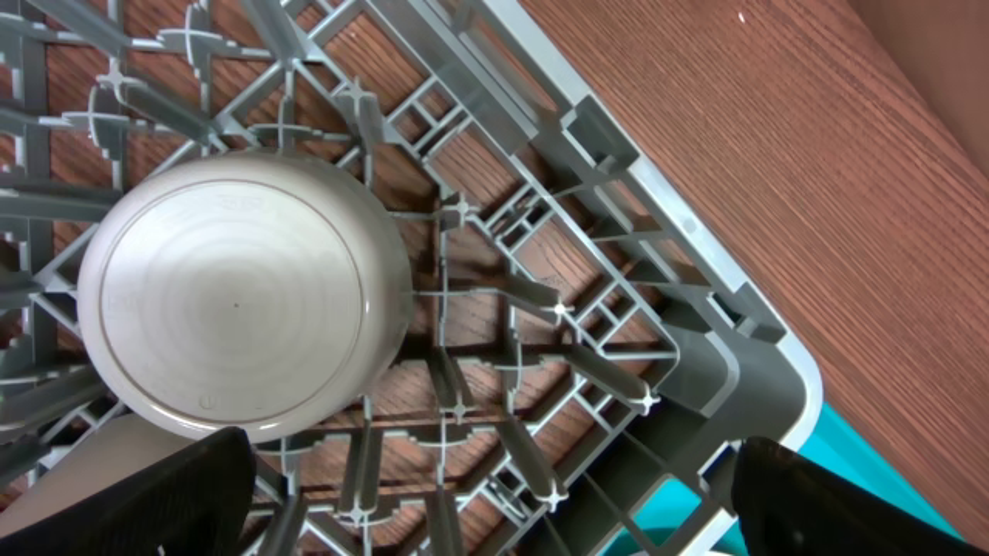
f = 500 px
[INFO] hand lateral shift for the dish rack at (708, 383): Right: 109 mm
[INFO] TCP approach offset of the dish rack at (708, 383): 136 mm
